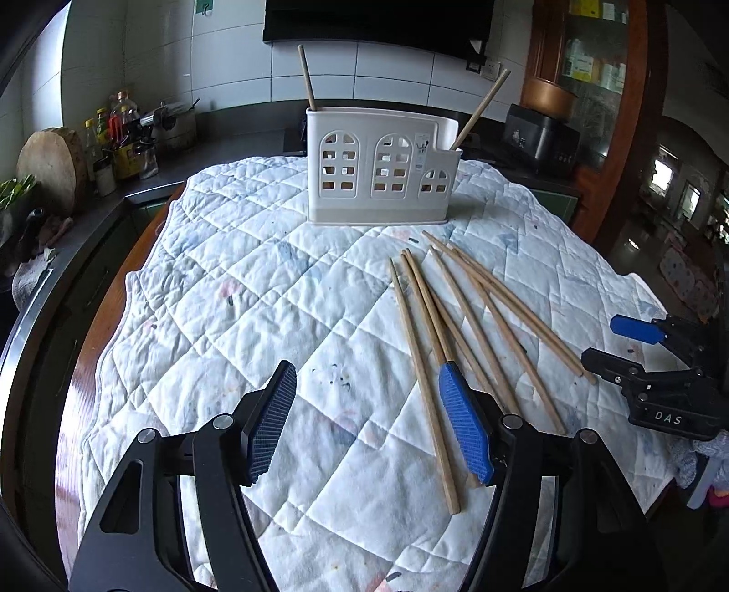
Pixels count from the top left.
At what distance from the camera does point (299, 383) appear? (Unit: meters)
About 0.191 m.
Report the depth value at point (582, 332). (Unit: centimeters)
Roughly 24.8 cm from the viewpoint.
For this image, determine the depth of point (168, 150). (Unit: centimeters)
Its depth is about 69.1 cm.
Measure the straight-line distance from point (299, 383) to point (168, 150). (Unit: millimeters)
Looks like 986 mm.
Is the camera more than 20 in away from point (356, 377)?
no
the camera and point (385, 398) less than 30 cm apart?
yes
